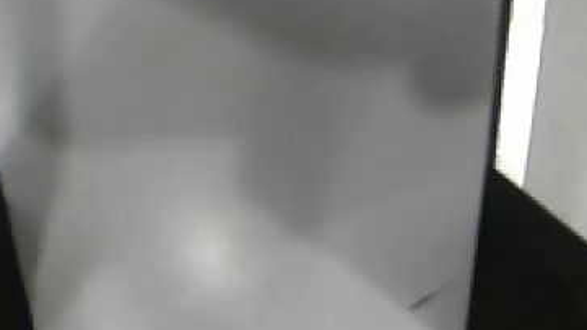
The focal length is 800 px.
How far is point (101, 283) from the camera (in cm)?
10.6
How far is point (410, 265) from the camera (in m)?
0.102
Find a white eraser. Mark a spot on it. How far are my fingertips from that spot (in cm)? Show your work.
Where the fingertips would meet: pixel (241, 217), depth ≈ 12.1 cm
White eraser: pixel (246, 64), depth ≈ 9.2 cm
Ahead = object depth - fingertip depth = 9.2 - 12.1 = -2.9 cm
Right of the fingertips ≈ 0.1 cm
Down from the fingertips ≈ -2.4 cm
Total distance = √(ahead² + right² + down²) = √((-2.9)² + 0.1² + (-2.4)²) = 3.8 cm
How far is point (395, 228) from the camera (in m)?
0.100
